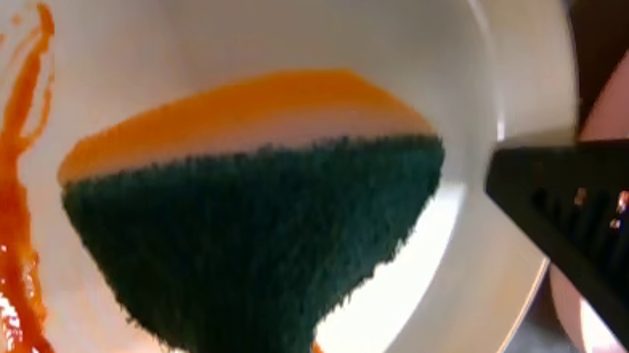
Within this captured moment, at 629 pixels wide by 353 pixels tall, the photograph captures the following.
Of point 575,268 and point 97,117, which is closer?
point 97,117

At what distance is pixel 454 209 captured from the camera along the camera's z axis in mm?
164

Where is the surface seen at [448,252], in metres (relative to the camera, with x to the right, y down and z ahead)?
(0.042, 0.024, 0.169)

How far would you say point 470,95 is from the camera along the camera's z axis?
151 millimetres

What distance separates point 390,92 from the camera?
0.456 ft

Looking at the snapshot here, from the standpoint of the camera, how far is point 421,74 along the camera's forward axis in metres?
0.142

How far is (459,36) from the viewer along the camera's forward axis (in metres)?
0.143

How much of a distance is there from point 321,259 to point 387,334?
0.109 meters

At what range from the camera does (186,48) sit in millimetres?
109

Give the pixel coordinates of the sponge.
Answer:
(260,215)

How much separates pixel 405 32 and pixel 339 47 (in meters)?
0.019

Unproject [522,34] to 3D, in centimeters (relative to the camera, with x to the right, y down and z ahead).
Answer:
(5.7, -3.9, 15.0)

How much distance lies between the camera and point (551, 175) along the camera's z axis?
147 mm

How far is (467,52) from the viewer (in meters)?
0.146

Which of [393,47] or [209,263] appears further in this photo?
[393,47]

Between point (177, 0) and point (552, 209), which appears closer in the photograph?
point (177, 0)

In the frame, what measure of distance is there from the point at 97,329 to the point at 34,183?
0.040 meters
